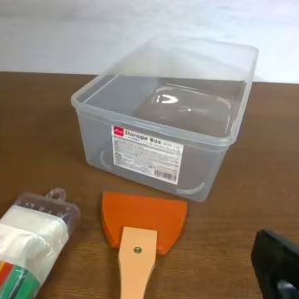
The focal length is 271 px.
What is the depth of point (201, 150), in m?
0.26
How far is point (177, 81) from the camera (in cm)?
58.7
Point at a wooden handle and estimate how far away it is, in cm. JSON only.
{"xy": [143, 228], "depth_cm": 27.3}
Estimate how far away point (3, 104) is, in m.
0.49
